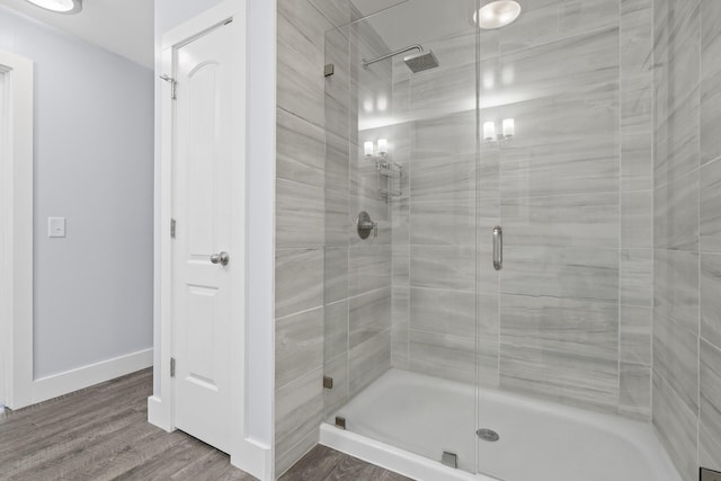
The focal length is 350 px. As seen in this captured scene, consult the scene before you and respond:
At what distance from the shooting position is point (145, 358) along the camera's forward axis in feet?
9.26

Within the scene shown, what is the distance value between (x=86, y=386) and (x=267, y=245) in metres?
2.03

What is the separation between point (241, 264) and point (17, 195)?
66.5 inches

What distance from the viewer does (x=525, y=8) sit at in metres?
1.50

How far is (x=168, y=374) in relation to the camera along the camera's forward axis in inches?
72.6

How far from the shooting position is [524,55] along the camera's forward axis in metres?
1.51

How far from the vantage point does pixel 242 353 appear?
5.10 feet

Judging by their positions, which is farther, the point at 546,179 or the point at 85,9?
the point at 85,9

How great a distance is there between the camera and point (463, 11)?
155cm

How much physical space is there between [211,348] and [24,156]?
176 cm

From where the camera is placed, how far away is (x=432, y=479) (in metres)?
1.45

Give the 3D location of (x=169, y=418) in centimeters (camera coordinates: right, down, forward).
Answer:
(-102, 95, 184)

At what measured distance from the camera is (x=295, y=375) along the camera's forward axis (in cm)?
162

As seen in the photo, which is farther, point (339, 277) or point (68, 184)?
point (68, 184)

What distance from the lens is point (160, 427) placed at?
1.88 m

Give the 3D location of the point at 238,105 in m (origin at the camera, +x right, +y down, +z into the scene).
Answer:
(-0.55, -0.61, 1.57)

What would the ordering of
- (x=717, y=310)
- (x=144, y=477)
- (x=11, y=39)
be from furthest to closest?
(x=11, y=39), (x=144, y=477), (x=717, y=310)

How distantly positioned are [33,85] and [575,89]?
308 cm

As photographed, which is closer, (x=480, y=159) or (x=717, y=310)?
(x=717, y=310)

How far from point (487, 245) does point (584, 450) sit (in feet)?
3.07

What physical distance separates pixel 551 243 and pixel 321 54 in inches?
57.0

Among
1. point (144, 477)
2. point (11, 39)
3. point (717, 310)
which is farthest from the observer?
point (11, 39)

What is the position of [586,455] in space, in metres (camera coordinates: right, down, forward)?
(0.93, 0.89, 1.43)
